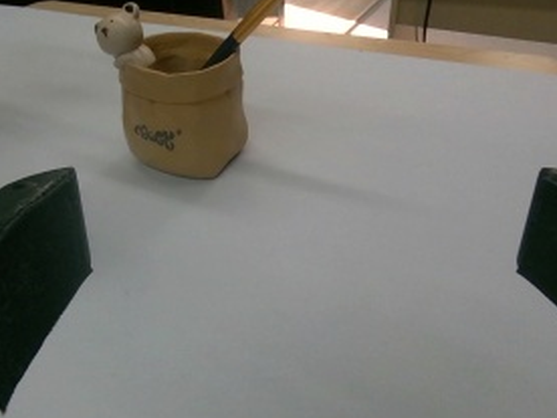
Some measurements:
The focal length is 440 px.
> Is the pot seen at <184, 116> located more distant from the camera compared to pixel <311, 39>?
nope
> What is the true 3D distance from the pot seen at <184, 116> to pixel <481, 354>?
about 203 mm
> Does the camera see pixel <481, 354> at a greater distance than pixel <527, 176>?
nope
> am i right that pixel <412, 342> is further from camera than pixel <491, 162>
nope
